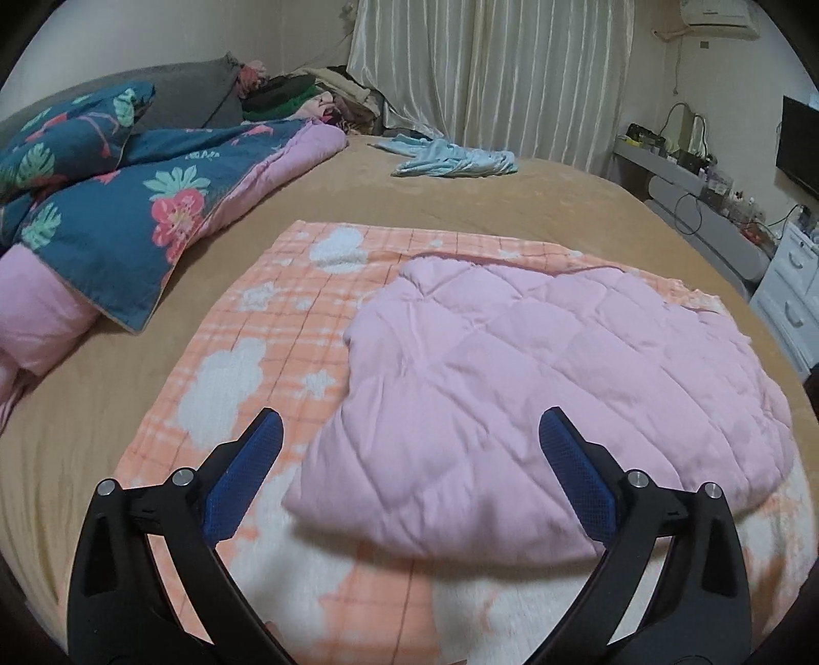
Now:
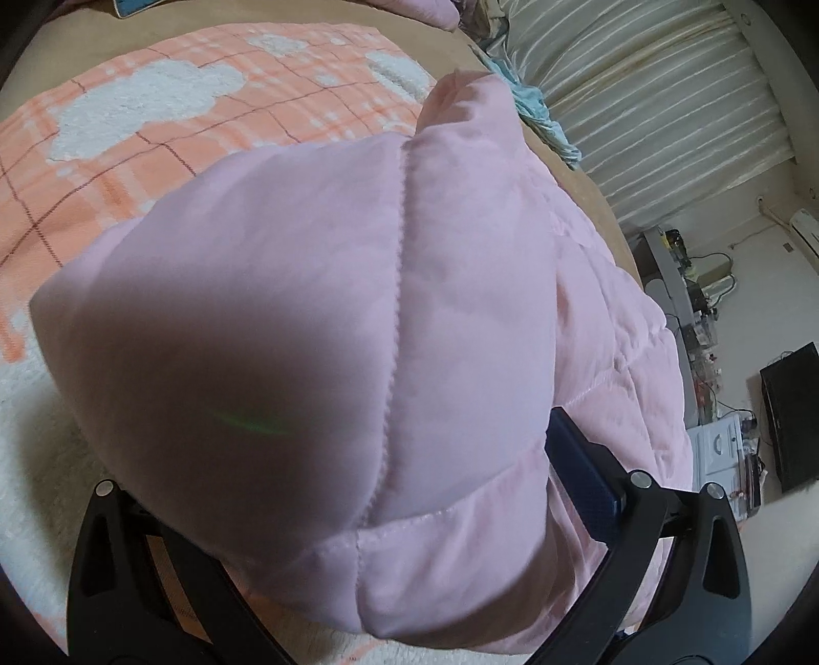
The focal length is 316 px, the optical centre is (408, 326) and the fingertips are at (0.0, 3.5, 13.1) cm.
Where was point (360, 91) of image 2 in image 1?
[327, 294]
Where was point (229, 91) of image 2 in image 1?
[261, 356]
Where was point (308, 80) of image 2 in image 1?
[294, 314]
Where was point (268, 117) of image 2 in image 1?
[296, 361]
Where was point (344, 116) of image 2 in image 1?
[331, 323]
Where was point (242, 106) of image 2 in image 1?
[277, 362]
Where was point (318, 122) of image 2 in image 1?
[321, 341]
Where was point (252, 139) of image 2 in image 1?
[299, 380]
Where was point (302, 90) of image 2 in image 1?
[297, 325]
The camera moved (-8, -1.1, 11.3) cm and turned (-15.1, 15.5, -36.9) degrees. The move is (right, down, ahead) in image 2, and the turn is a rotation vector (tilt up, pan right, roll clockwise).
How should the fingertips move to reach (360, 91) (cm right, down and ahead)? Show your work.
Same point in image 1: (327, 294)
Lens distortion: too large to triangulate
Depth ≈ 22.1 cm
Right of the camera ≈ -4.2 cm
Down from the camera ≈ -20.8 cm
Offset = (right, down, depth) - fingertips = (-4.2, -20.8, 22.1) - (0.0, 3.5, 13.1) = (-4.2, -24.3, 9.0) cm
Between the fingers? no
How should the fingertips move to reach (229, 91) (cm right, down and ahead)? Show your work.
Same point in image 1: (261, 356)
Lens distortion: too large to triangulate
Depth ≈ 13.7 cm
Right of the camera ≈ -11.6 cm
Down from the camera ≈ -15.2 cm
Offset = (right, down, depth) - fingertips = (-11.6, -15.2, 13.7) - (0.0, 3.5, 13.1) = (-11.6, -18.7, 0.6) cm
Between the fingers? no
